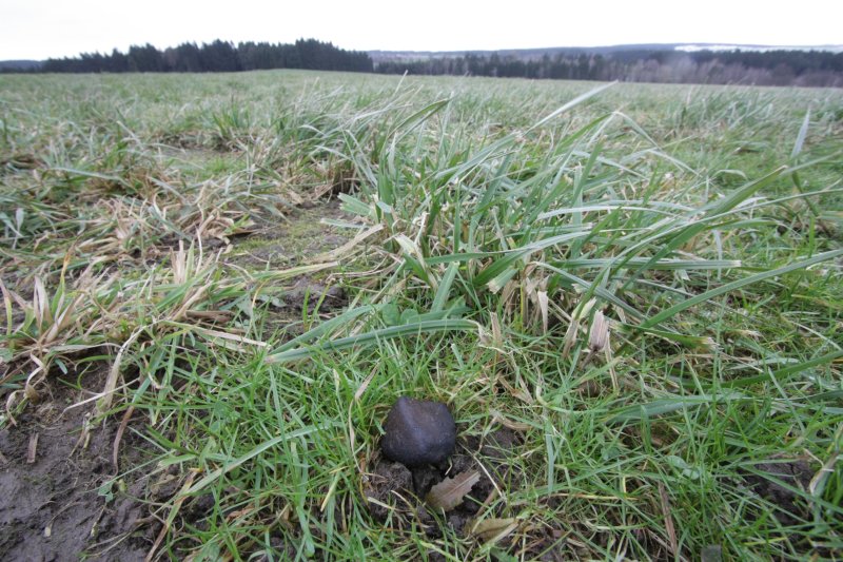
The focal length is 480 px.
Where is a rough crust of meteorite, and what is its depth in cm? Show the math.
Pixel: (418, 432)
Opposite edges: (384, 437), (455, 429)
Size in pixels = sqrt((455 - 384)^2 + (437 - 429)^2) = 71 px
True size ≈ 4.0 cm
Depth = focal length * true size / size in pixels = 480 * 4.0 / 71 = 27.0 cm
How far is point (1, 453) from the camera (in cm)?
27.0
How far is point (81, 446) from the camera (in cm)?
27.5
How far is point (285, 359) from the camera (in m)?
0.30
